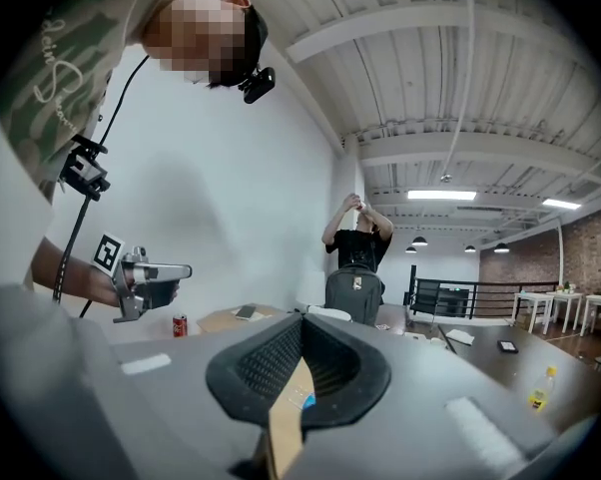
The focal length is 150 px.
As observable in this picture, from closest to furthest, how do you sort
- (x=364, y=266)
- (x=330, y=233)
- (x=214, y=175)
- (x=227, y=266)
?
(x=214, y=175)
(x=227, y=266)
(x=364, y=266)
(x=330, y=233)

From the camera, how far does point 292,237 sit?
1122 millimetres

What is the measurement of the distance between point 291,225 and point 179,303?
84.1 centimetres

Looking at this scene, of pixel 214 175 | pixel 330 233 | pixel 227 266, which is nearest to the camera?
pixel 214 175

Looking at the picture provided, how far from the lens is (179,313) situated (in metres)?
0.489

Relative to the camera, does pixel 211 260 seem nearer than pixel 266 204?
Yes

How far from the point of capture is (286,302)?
1084 millimetres

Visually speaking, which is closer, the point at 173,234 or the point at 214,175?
the point at 173,234

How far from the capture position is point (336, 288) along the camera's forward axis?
76.6cm

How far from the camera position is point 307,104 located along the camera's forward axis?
1147mm

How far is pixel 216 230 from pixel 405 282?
5.851 m

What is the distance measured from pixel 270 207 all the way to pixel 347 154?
156.3 centimetres

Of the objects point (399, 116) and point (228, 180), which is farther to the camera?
point (399, 116)

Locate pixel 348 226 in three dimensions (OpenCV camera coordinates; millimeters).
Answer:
(546, -158, 1636)

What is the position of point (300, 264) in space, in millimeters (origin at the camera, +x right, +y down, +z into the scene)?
(4, 207, 1230)

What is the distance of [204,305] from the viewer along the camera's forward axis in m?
0.588

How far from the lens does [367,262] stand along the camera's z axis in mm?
1016

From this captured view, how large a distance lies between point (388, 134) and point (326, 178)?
1.255 meters

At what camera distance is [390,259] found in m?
4.956

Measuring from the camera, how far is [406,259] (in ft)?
15.324

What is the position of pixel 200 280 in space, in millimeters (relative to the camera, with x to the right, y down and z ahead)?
(-444, 180, 582)

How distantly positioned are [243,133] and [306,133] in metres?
0.773

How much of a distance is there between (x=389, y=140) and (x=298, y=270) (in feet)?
7.133
